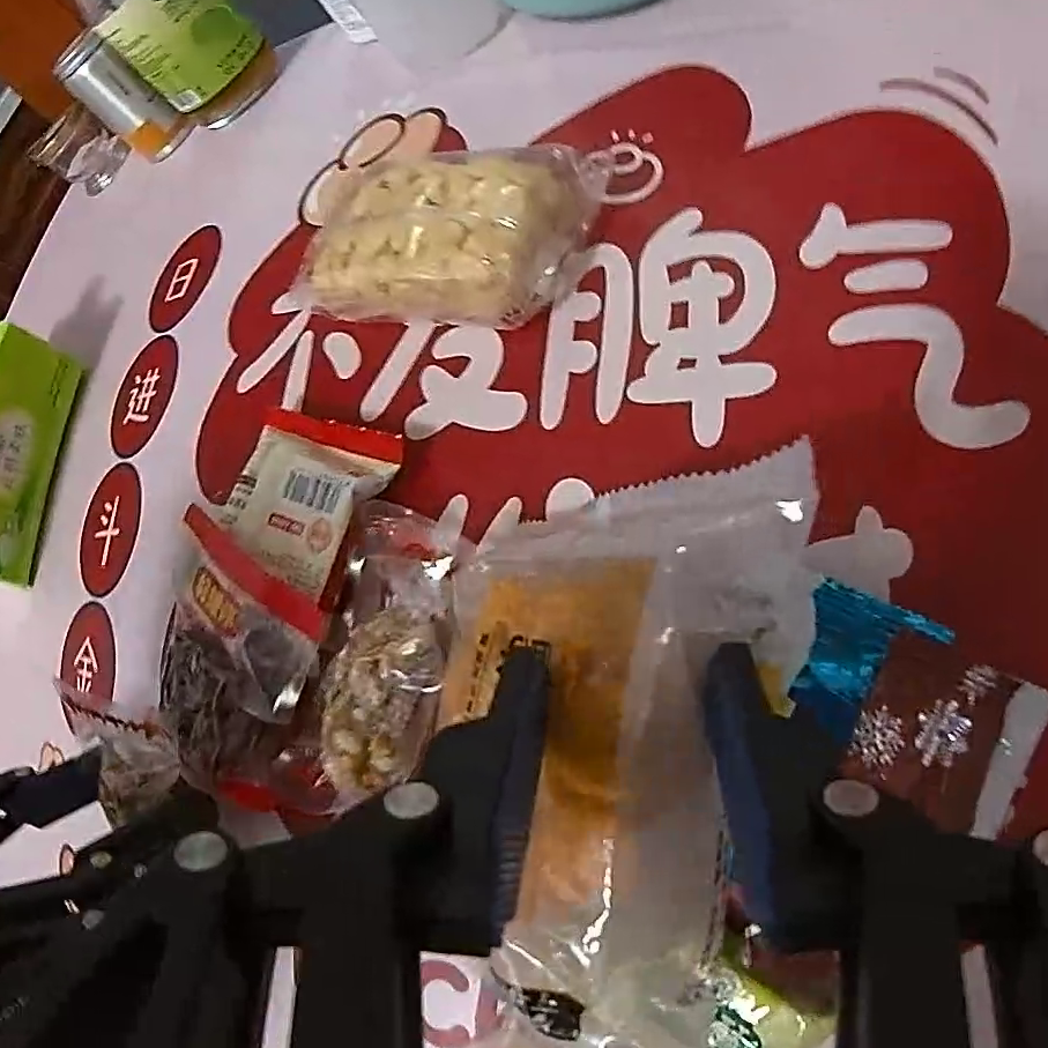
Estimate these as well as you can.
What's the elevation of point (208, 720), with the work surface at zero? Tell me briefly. Its height is 23 millimetres.
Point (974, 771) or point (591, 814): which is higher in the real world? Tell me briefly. It's point (591, 814).
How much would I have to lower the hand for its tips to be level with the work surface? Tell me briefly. The drop is 51 millimetres.
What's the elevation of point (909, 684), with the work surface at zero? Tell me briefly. It's 20 millimetres up.
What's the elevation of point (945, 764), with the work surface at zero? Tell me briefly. It's 18 millimetres up.
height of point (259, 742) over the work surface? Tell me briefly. Its height is 20 millimetres.
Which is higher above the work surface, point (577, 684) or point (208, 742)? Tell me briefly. It's point (577, 684).
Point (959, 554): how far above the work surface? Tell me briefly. Its height is 0 millimetres.
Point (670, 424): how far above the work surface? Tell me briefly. Its height is 0 millimetres.
